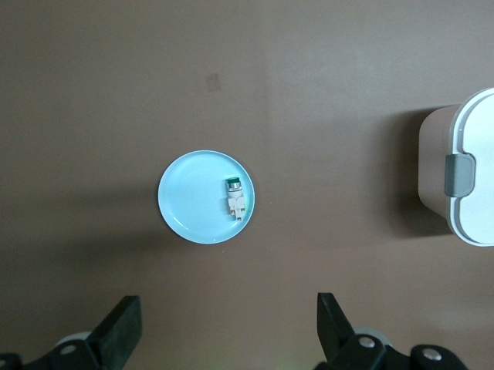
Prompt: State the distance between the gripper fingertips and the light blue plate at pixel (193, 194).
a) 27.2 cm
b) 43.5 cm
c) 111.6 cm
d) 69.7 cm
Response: b

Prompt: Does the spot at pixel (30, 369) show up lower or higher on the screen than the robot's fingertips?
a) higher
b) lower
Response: b

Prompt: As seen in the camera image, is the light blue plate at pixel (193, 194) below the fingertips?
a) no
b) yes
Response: a

